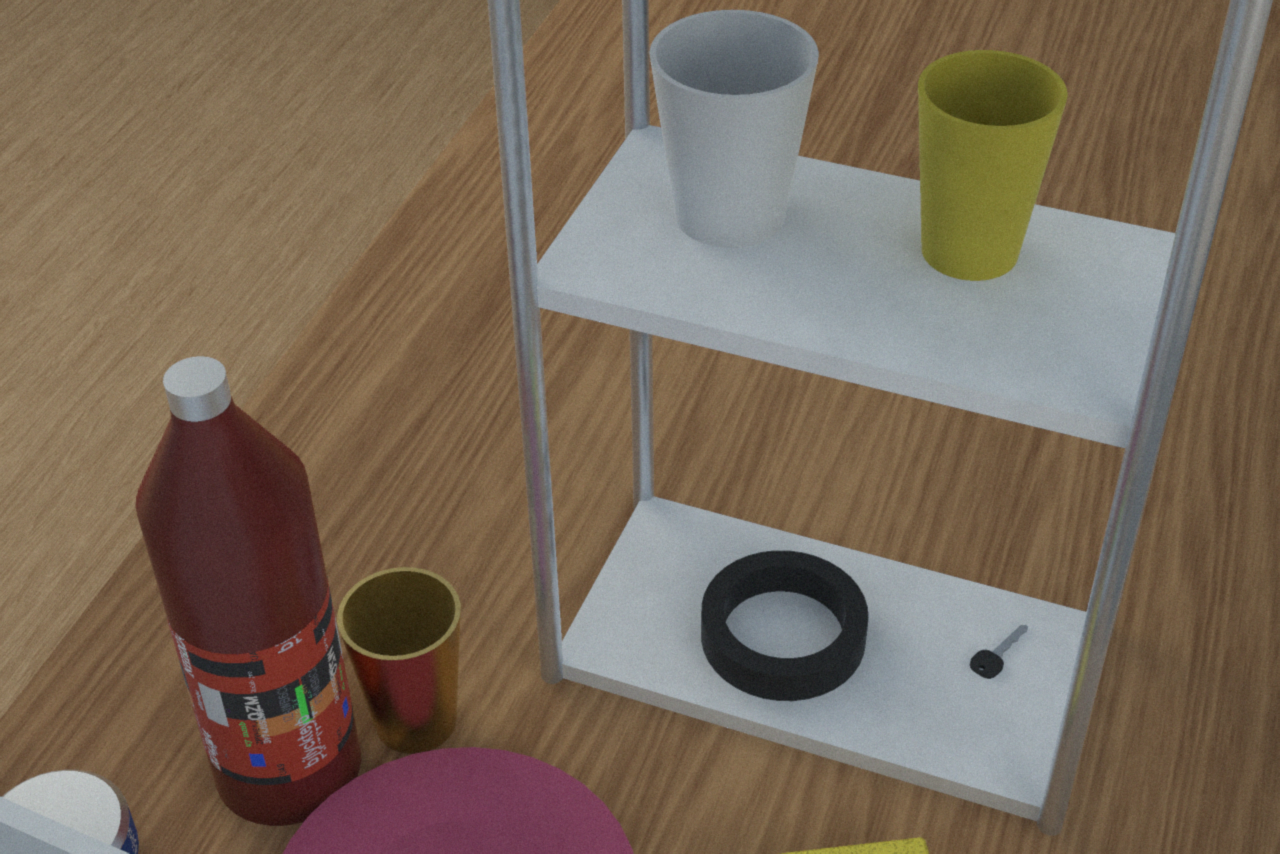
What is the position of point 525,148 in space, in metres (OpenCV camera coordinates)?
(-0.055, -0.133, 0.856)

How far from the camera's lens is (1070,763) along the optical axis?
3.245ft

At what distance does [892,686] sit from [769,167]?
36.5 centimetres

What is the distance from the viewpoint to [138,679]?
3.709 feet

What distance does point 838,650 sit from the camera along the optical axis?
109.1 centimetres

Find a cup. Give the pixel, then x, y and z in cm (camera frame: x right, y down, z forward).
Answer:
(732, 134), at (4.5, -14.4, 87.7)

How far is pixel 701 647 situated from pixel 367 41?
231.7 cm

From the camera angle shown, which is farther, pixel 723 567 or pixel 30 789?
pixel 723 567

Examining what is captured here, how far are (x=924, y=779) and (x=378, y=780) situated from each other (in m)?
0.322

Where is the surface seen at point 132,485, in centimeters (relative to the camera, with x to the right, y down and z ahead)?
(-67.8, 7.8, 238.7)

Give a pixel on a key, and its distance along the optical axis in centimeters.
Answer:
(995, 656), 111.3 centimeters

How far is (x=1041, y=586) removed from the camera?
1.178m

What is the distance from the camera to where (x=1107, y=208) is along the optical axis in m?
1.487

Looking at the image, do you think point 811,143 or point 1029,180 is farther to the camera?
point 811,143

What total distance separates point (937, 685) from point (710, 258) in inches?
13.16

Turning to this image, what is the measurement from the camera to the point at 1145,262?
0.922 metres

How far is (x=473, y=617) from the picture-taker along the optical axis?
3.822 ft

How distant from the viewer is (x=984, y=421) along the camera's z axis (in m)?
1.297
